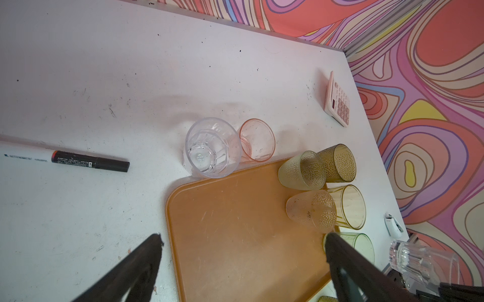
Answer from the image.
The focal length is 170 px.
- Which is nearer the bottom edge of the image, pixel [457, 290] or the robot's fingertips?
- Pixel [457, 290]
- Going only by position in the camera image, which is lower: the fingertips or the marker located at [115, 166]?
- The fingertips
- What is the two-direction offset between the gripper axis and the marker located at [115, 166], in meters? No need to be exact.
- 0.18 m left; 0.04 m down
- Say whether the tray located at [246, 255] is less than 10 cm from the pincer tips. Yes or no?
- No
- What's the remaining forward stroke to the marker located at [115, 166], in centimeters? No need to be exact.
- 15 cm
